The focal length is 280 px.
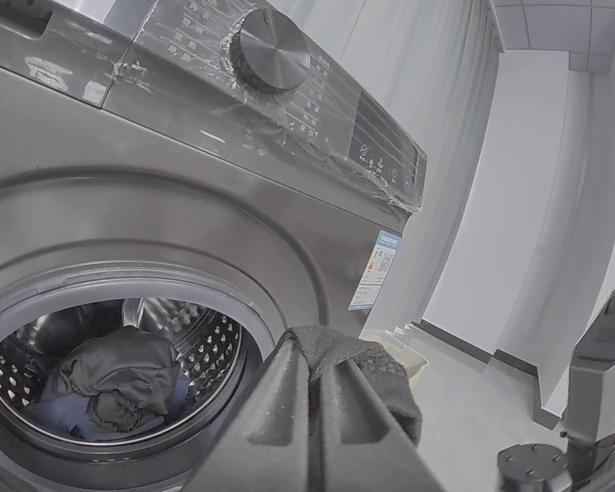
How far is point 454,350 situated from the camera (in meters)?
2.179

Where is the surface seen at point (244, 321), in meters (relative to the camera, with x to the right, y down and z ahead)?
(-0.057, 0.070, 0.252)

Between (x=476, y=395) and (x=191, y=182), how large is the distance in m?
1.953

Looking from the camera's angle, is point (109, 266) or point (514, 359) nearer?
point (109, 266)

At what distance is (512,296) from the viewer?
2051 mm

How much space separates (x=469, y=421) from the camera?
1177 mm

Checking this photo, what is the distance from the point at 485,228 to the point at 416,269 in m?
0.887

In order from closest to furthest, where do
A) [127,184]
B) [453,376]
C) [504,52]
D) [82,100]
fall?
[82,100] < [127,184] < [453,376] < [504,52]

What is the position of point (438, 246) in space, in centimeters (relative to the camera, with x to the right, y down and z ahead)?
(104.6, 3.2, 211.2)

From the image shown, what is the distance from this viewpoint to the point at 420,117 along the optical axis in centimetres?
131.1

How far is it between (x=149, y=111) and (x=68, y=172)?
2.32 inches

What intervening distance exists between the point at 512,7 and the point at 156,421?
3237 millimetres

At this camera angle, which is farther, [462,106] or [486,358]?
[486,358]

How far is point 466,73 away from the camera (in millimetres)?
1602

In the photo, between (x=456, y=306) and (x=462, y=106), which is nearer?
(x=462, y=106)

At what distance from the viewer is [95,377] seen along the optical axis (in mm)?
314

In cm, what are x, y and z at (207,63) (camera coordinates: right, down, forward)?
(-6.0, -10.6, 13.5)

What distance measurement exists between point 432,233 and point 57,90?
82.42 inches

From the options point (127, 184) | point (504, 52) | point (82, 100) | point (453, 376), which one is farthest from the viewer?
point (504, 52)

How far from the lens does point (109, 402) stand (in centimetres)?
31.7

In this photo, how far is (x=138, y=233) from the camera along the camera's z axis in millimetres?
168

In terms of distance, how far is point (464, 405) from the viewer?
1.325 meters

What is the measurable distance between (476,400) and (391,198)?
67.81 inches
